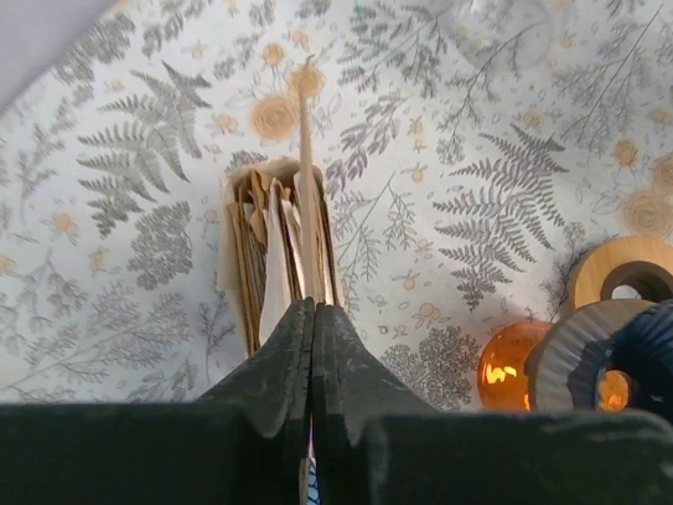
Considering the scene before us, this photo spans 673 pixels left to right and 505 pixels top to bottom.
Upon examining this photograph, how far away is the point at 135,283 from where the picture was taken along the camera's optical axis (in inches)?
16.65

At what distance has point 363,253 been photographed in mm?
427

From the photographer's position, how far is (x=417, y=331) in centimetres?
41.7

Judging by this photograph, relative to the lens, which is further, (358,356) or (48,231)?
(48,231)

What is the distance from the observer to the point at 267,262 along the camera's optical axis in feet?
0.909

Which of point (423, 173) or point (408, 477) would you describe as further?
point (423, 173)

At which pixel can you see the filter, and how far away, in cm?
(275, 269), 27.5 cm

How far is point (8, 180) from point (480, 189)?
39.2 centimetres

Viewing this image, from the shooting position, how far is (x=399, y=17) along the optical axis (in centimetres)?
46.2

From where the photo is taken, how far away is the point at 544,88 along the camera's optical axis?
1.479 ft

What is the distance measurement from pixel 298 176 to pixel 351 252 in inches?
5.07

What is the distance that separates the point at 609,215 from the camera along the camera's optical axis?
1.418 ft

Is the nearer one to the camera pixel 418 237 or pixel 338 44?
pixel 418 237

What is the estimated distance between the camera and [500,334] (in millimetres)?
412

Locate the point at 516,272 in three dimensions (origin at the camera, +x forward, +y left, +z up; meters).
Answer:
(0.424, -0.142, -0.016)

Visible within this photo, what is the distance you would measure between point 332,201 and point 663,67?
306 millimetres

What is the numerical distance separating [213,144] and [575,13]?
1.093 feet

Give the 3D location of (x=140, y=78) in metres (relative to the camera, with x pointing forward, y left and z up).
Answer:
(0.453, 0.168, 0.149)
